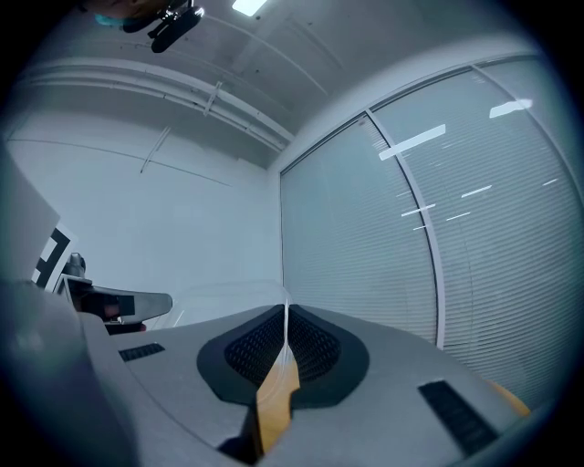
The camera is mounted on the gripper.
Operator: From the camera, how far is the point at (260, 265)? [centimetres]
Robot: 130.0 cm
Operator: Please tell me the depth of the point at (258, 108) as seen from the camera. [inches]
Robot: 59.7 in
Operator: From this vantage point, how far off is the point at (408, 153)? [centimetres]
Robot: 62.9 cm
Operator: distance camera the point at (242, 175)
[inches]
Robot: 58.6 in
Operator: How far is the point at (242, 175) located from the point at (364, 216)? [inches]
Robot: 53.9 in
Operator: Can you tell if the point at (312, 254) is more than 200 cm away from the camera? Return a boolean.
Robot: false
